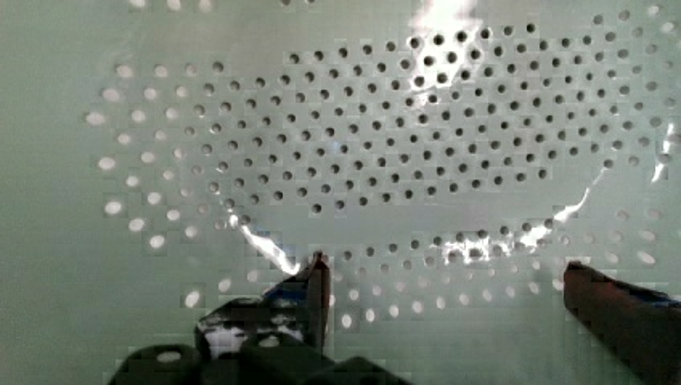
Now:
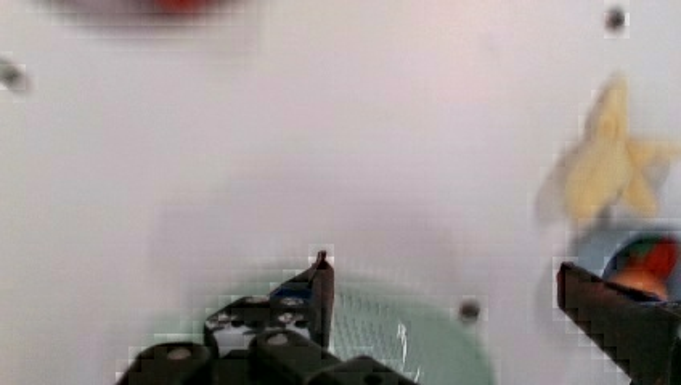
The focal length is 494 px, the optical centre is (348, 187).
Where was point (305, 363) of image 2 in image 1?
on the gripper
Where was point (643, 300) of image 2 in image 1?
on the gripper
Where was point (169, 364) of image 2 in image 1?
on the gripper
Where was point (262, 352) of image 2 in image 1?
on the gripper
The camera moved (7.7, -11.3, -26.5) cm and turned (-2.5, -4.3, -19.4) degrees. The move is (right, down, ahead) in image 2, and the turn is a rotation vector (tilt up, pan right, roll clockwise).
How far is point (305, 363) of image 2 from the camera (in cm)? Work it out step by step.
In image 1: it moves with the camera, so can't triangulate
Depth by eye ≈ 9.4 cm
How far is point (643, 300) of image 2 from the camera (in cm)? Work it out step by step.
In image 1: it moves with the camera, so can't triangulate
Depth by eye ≈ 13.0 cm
